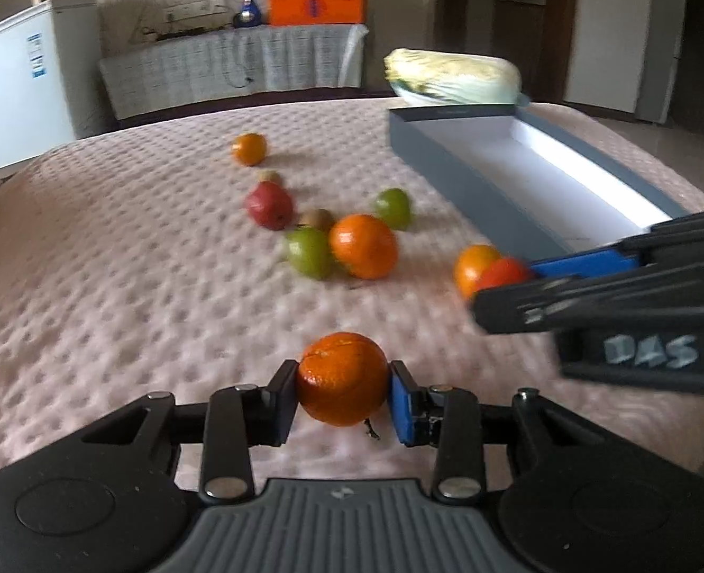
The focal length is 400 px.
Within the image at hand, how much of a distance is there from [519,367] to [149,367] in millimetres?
191

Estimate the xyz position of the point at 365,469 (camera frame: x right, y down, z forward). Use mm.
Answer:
(6, 74, 149)

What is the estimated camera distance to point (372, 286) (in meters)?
0.236

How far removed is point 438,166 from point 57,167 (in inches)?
18.92

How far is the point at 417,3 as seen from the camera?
1728 millimetres

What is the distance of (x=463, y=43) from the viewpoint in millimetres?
2903

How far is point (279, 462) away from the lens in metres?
0.150

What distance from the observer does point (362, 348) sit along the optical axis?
14.6 centimetres

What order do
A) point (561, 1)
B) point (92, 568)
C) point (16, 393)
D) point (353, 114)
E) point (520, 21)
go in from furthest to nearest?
1. point (520, 21)
2. point (561, 1)
3. point (353, 114)
4. point (16, 393)
5. point (92, 568)

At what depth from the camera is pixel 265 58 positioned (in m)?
1.498

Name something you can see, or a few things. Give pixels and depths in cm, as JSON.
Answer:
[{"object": "pink quilted cover", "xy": [81, 274], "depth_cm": 24.1}]

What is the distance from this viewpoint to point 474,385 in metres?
0.180

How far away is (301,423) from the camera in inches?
6.53

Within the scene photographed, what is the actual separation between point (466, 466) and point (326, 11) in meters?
1.824

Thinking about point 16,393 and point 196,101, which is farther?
point 196,101

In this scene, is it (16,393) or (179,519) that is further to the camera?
(16,393)

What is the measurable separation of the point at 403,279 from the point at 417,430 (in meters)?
0.145

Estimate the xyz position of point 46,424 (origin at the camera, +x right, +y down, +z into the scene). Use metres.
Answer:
(-0.157, 0.073, 0.150)
